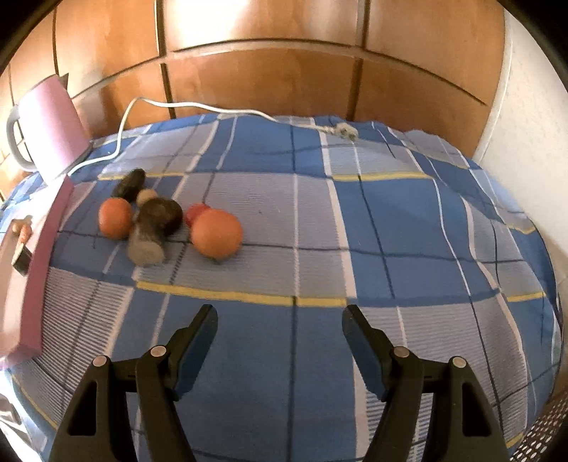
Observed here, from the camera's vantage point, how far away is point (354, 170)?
237 mm

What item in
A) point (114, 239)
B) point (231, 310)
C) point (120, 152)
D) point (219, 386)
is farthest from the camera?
point (120, 152)

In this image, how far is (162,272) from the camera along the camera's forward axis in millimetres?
155

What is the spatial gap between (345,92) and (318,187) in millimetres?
279

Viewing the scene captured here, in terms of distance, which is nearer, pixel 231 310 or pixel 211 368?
pixel 211 368

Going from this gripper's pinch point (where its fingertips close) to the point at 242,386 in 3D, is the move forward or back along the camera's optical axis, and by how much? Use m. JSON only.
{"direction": "back", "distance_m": 0.022}

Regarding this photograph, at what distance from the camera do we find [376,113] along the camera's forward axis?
361 mm

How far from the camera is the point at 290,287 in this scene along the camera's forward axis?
5.98 inches

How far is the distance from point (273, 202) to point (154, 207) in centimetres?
11.3

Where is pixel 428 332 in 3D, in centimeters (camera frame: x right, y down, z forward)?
(11.2, 6.3, 12.7)

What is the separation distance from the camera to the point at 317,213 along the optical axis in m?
0.201

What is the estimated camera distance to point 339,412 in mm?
96

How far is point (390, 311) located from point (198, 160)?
275mm

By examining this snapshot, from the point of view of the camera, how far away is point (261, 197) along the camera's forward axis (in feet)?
0.700

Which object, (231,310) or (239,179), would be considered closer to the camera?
(231,310)

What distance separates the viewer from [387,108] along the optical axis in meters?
0.347

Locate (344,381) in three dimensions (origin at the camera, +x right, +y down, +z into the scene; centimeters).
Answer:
(3.9, 8.0, 10.9)

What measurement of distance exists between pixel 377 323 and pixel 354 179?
16.8 centimetres

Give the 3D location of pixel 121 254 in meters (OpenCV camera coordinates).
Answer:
(-0.146, 0.006, 0.163)

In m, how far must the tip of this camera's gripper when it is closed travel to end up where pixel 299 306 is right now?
0.019

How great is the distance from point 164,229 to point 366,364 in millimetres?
175

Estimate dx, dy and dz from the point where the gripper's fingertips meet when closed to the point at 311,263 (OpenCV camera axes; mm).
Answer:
(23, -24, 36)

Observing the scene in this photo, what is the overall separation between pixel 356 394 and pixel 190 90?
0.523 meters

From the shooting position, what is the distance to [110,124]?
36.0 cm

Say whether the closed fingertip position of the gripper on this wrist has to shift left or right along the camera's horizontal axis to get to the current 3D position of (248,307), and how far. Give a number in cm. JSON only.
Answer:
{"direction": "left", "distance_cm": 2.2}

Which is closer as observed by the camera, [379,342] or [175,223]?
[379,342]

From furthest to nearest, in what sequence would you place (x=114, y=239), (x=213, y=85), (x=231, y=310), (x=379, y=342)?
(x=213, y=85) → (x=114, y=239) → (x=231, y=310) → (x=379, y=342)
